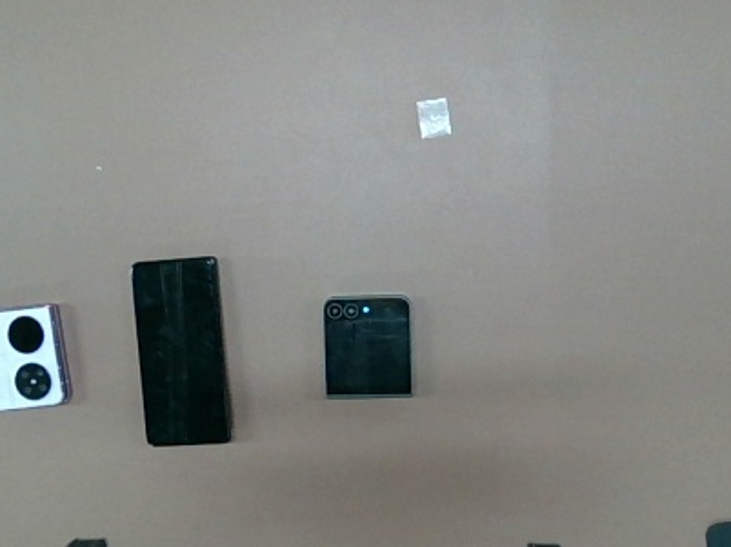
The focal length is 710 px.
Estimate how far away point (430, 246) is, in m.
0.577
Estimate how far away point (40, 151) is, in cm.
58.6
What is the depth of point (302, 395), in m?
0.595
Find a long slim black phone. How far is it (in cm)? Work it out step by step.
Position in the image: (173, 293)
Endpoints: (173, 261), (189, 444)
Size in pixels = sqrt((189 - 173)^2 + (444 - 261)^2) = 184 px
Actual size: about 15.6 cm
Depth = focal length * actual size / size in pixels = 710 * 15.6 / 184 = 60.2 cm
